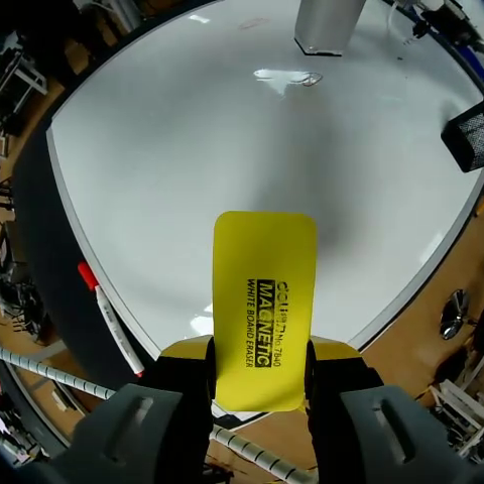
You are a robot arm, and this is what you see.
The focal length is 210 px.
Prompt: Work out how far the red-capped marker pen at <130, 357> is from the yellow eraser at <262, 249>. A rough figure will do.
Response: About 9 inches

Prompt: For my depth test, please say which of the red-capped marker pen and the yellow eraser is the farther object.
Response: The red-capped marker pen

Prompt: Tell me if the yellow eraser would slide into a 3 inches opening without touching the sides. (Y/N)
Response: Y

